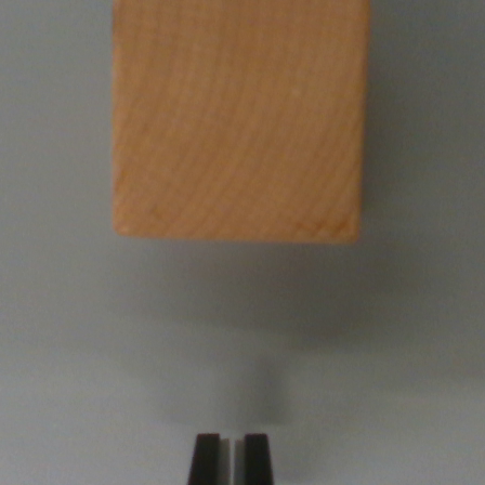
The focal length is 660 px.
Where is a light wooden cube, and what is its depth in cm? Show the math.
Pixel: (240, 81)
Opposite edges: (114, 109), (364, 116)
Apparent span = √((364 − 114)² + (116 − 109)²) = 250 px
Actual span ≈ 4.3 cm
Depth = focal length × actual span ÷ apparent span = 660 × 4.3 ÷ 250 = 11.4 cm
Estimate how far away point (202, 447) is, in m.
0.139
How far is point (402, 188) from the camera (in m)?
0.160
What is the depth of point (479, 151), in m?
0.159
